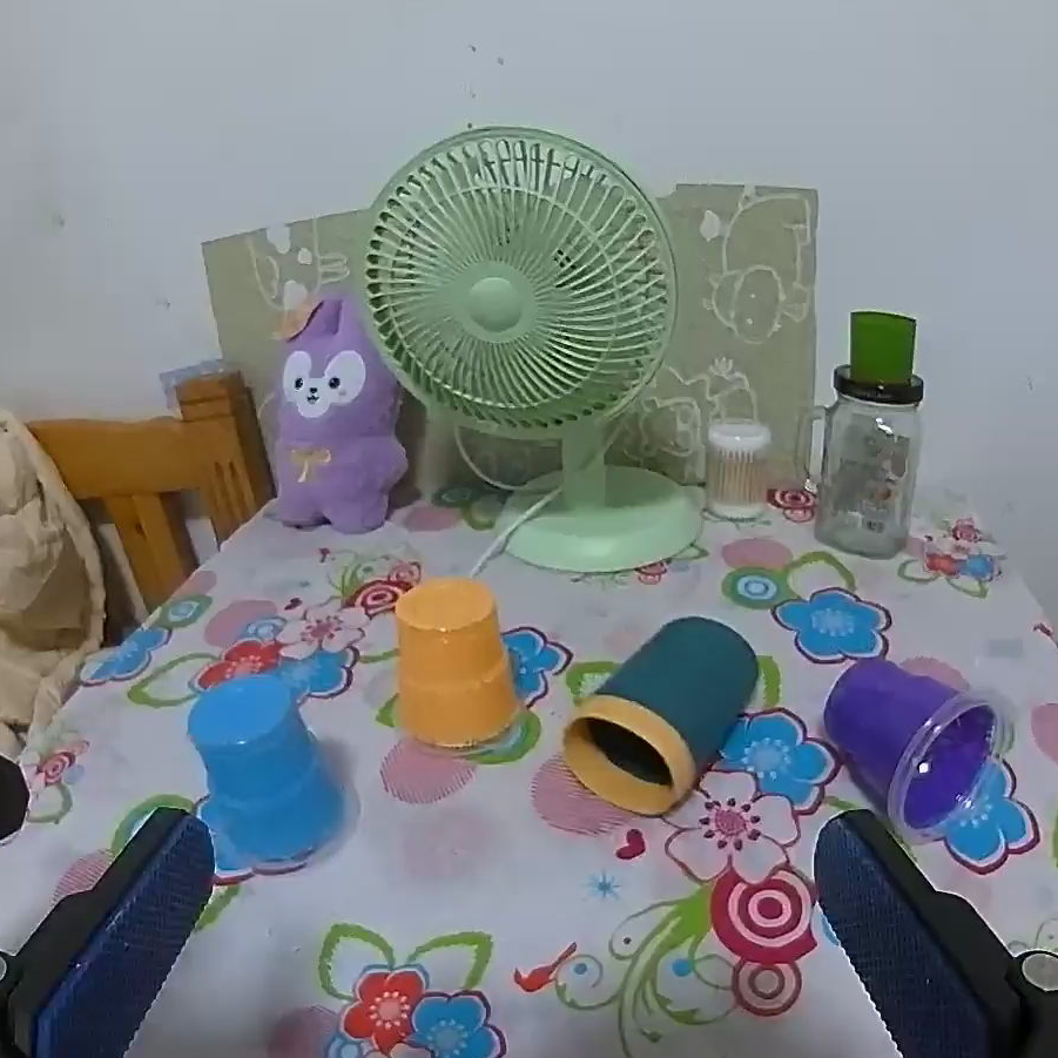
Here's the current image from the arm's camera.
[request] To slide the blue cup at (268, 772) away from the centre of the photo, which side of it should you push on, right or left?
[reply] Right
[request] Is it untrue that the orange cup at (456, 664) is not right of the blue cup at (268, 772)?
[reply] Yes
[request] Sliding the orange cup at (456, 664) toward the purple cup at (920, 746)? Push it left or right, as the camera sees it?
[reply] Right
